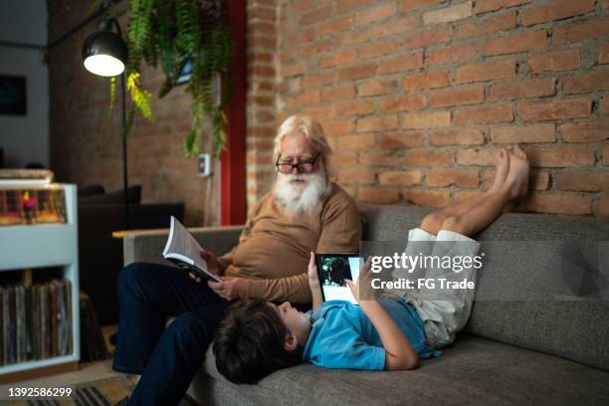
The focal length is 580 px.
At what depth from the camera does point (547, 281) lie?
65.7 inches

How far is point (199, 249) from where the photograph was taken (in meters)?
2.28

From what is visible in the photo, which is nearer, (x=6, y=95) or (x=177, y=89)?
(x=177, y=89)

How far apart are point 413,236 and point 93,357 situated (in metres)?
1.67

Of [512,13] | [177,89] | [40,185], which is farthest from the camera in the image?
[177,89]

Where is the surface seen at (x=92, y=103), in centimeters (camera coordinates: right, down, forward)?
(-204, -95, 561)

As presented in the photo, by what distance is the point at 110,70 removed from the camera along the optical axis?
2633mm

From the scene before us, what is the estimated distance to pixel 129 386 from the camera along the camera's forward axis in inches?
94.0

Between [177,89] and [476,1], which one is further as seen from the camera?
[177,89]

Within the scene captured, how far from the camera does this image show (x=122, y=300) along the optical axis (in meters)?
2.10

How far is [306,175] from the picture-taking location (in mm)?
2258

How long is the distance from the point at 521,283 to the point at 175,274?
1205mm

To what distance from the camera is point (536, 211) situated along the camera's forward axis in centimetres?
206

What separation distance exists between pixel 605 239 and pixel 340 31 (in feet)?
5.53

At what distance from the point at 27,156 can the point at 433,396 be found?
6.95 metres

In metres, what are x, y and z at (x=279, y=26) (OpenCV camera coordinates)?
(-0.14, -0.99, 3.27)

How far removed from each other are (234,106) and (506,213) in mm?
1753

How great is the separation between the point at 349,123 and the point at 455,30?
2.31 ft

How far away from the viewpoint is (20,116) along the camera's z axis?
278 inches

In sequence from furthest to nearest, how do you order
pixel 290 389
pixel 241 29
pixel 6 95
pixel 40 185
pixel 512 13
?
pixel 6 95 > pixel 241 29 > pixel 40 185 > pixel 512 13 > pixel 290 389

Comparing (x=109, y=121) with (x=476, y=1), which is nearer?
(x=476, y=1)

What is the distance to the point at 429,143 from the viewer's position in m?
2.42

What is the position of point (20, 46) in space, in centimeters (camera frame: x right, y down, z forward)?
(-344, -190, 706)
